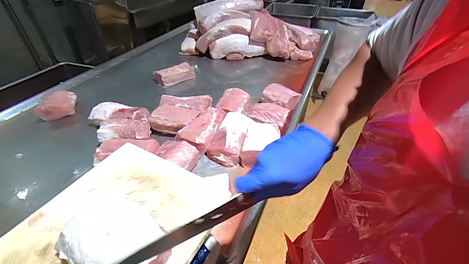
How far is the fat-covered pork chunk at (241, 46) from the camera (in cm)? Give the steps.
Opposite edges: (209, 49), (265, 47)
Actual size: about 33.9 cm
Size in the image = sqrt((265 - 209)^2 + (49 - 47)^2) = 56 px
Focal length: about 230 px
Depth = focal length * actual size / size in the image = 230 * 33.9 / 56 = 139.2 cm
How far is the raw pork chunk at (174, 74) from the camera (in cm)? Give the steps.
Opposite edges: (154, 80), (193, 68)
Actual size: about 20.9 cm
Size in the image = sqrt((193 - 154)^2 + (80 - 68)^2) = 41 px
Depth = focal length * actual size / size in the image = 230 * 20.9 / 41 = 117.2 cm
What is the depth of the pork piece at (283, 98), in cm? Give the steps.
Opposite edges: (262, 90), (298, 101)
Actual size: about 16.3 cm
Size in the image = sqrt((298 - 262)^2 + (101 - 90)^2) = 38 px
Depth = focal length * actual size / size in the image = 230 * 16.3 / 38 = 98.7 cm
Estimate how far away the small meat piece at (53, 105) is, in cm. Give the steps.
Opposite edges: (34, 111), (77, 98)
Actual size: about 18.9 cm
Size in the image = sqrt((77 - 34)^2 + (111 - 98)^2) = 45 px
Depth = focal length * actual size / size in the image = 230 * 18.9 / 45 = 96.6 cm
